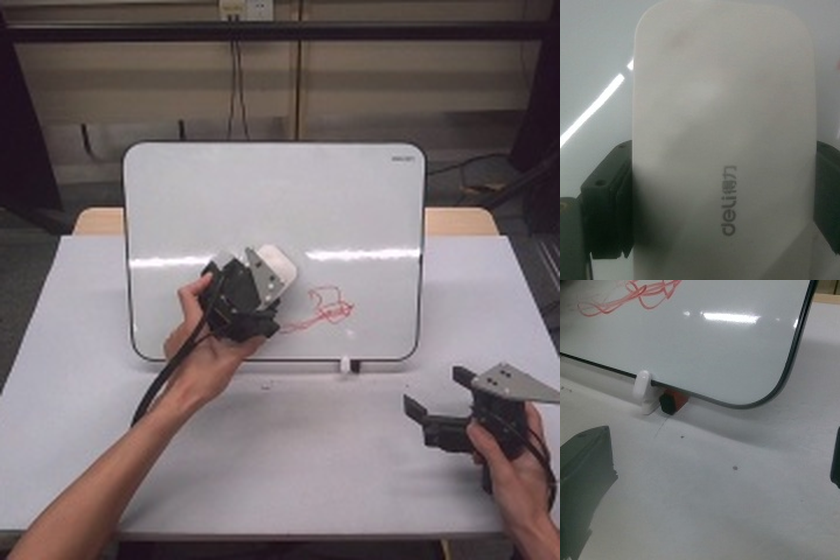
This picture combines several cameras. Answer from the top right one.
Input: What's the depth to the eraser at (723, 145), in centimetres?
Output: 7.8 cm.
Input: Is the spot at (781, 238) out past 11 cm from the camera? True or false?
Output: False.
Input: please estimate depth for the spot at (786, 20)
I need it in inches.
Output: Around 3.1 in.
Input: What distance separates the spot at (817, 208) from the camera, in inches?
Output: 3.1 in or so.
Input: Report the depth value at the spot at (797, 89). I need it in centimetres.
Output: About 7.9 cm from the camera.
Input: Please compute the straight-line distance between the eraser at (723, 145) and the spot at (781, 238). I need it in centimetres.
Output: They're about 3.5 cm apart.
